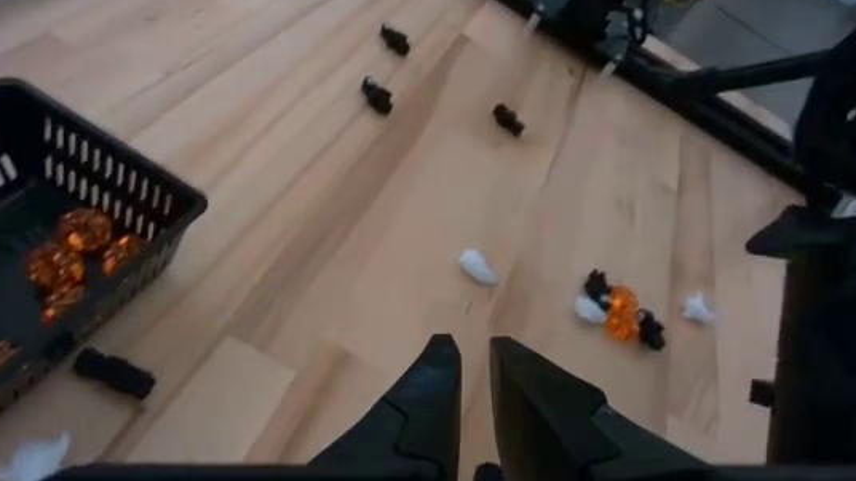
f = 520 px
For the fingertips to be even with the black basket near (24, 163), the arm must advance 16.8 cm.
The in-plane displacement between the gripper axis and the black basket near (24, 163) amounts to 22.2 cm left and 1.9 cm up.
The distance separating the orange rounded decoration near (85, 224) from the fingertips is 24.6 cm.
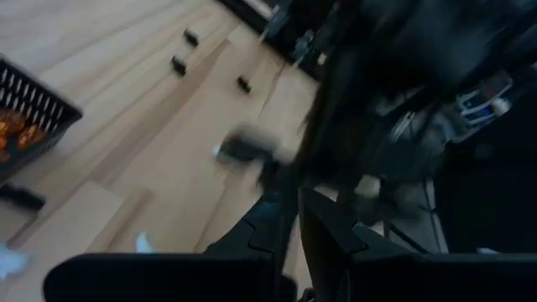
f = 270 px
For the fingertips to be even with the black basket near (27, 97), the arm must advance 16.4 cm.
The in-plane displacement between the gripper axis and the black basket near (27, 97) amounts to 24.5 cm left and 1.8 cm up.
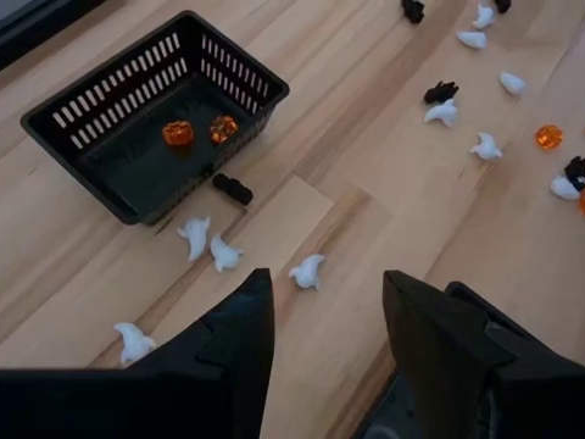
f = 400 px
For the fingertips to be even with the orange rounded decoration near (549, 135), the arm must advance 28.8 cm.
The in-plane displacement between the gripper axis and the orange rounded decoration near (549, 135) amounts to 22.8 cm right and 0.6 cm up.
